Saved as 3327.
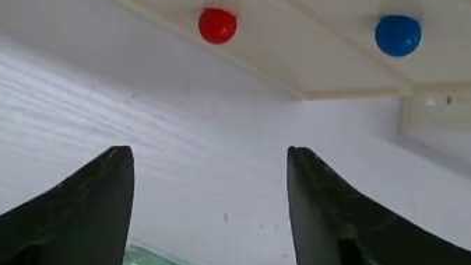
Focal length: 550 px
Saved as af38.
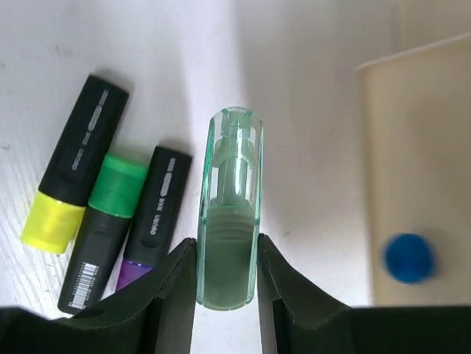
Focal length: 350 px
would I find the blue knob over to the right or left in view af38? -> right
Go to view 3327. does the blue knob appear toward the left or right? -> right
